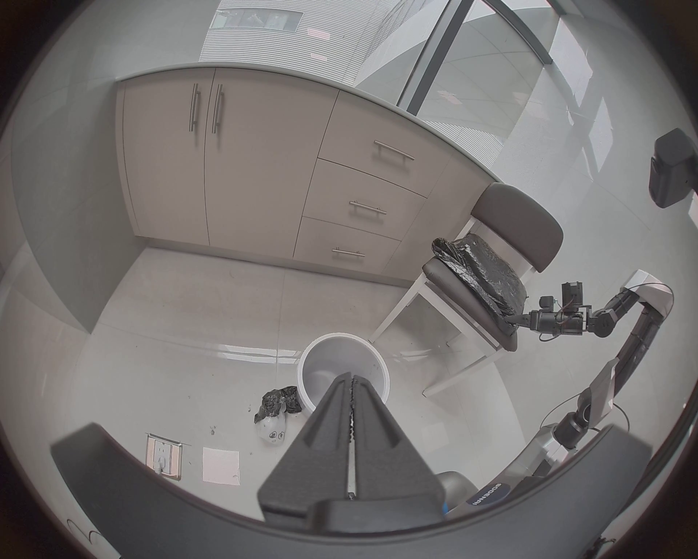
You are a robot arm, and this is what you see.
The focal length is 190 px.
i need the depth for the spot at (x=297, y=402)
0.478m.
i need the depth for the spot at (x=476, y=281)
0.503m.
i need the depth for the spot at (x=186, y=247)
0.725m.
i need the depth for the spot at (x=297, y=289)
0.857m.
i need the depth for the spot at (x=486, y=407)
0.728m.
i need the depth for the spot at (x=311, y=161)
0.537m.
